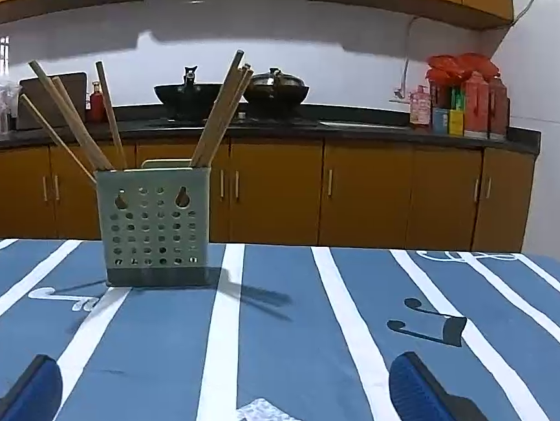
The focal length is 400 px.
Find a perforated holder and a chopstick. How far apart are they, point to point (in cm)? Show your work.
Perforated holder: pixel (154, 210), depth ≈ 44.3 cm
Chopstick: pixel (57, 91), depth ≈ 34.1 cm
Gap across the image ≈ 13.9 cm
Depth gap = 44.3 − 34.1 = 10.2 cm
Distance = √(gap across the image² + depth gap²) = √(13.9² + 10.2²) = 17.2 cm
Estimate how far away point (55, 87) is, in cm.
34.1
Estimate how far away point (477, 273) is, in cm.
51.6
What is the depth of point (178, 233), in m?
0.46
